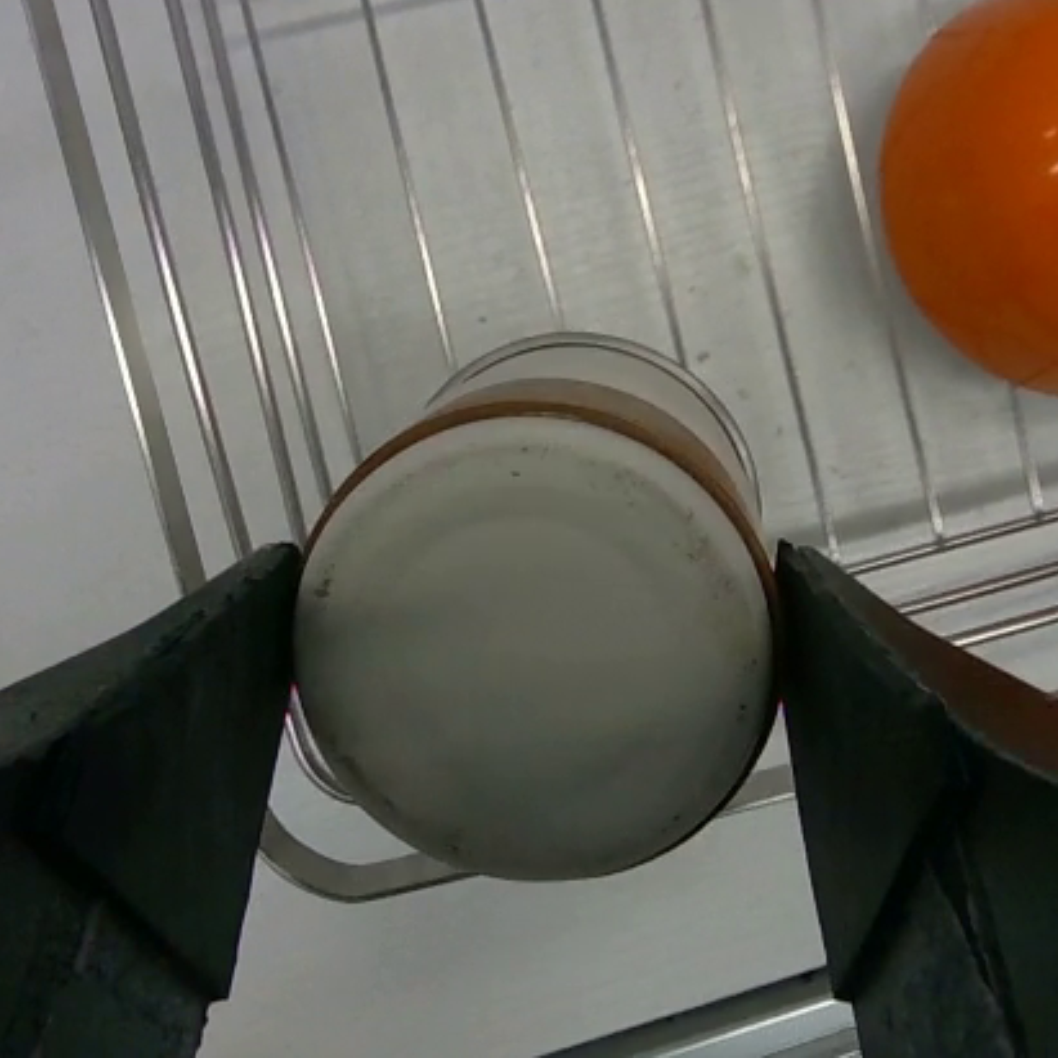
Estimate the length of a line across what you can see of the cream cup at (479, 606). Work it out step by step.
Physical size ≈ 6.2 cm
Edge pixels: (297, 606), (776, 606)
Size in pixels = 776 - 297 = 479 px
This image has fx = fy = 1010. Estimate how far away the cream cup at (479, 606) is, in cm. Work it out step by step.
Depth = focal length * physical size / size in pixels = 1010 * 6.2 / 479 = 13.1 cm
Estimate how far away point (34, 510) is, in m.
0.279
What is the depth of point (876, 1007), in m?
0.102
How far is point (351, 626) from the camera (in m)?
0.128
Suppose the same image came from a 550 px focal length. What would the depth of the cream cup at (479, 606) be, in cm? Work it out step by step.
Depth = focal length * physical size / size in pixels = 550 * 6.2 / 479 = 7.1 cm
